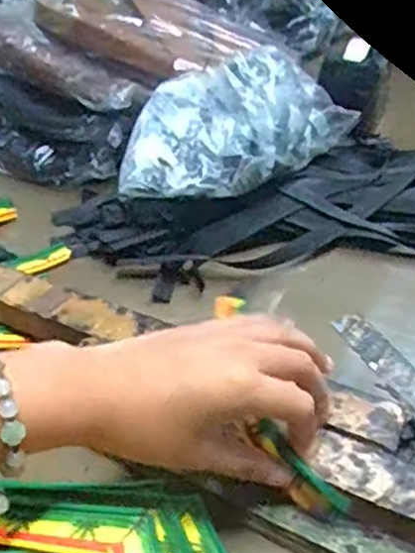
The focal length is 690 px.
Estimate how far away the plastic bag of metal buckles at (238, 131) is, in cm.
64.1
